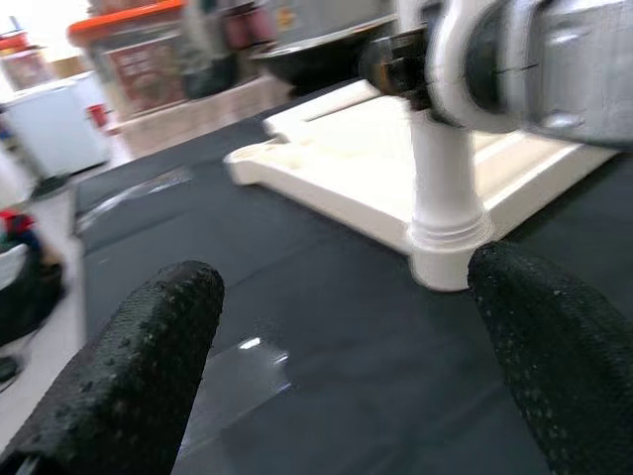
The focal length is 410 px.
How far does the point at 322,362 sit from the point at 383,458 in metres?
0.075

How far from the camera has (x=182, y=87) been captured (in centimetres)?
125.2

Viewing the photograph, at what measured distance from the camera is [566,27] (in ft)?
0.405

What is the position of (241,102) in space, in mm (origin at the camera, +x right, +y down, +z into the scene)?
(-242, -433, 1290)

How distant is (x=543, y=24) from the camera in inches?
5.09

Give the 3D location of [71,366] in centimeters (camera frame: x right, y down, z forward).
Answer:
(-3.8, 2.0, 6.2)

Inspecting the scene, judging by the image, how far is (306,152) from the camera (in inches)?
20.09

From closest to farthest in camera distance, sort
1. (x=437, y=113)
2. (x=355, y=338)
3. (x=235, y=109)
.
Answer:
(x=437, y=113) < (x=355, y=338) < (x=235, y=109)

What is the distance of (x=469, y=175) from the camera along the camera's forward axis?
254 mm

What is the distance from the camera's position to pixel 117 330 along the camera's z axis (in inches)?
2.60

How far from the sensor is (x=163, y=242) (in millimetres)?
459

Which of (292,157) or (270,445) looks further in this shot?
(292,157)

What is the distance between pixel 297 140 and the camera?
1.712 feet

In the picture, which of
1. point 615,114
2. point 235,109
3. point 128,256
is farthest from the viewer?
point 235,109

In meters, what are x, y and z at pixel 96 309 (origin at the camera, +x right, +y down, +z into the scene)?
(-0.206, 0.068, 0.374)

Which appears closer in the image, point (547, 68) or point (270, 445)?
point (547, 68)

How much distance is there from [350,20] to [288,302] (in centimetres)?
91.9

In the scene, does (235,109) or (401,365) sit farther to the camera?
(235,109)

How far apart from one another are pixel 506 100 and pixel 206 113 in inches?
48.44

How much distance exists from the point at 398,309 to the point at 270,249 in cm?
15.4

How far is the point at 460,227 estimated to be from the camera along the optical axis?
0.862ft

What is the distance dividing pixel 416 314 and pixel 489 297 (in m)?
0.197

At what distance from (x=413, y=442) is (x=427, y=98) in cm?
18.0
